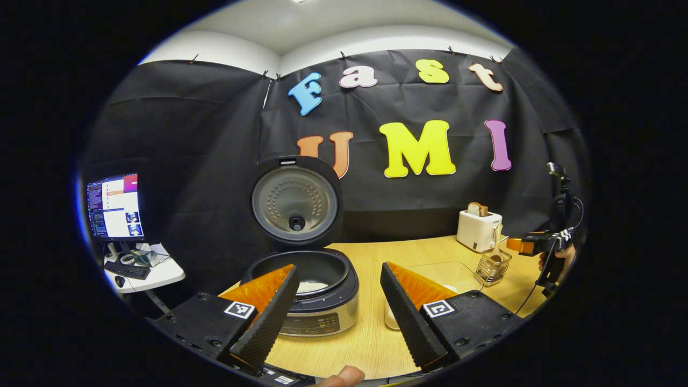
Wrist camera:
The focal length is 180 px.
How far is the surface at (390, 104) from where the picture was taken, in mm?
Estimated at 710 millimetres.
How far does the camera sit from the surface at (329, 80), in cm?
The camera is 82.5 centimetres from the surface at (329, 80).
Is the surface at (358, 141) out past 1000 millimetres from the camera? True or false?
false
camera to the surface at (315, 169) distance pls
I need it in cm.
The surface at (315, 169) sits about 32.5 centimetres away.
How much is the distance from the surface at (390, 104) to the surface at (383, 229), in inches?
Best guess: 27.6 inches.
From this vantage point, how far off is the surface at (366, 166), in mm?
Somewhere near 782 millimetres.
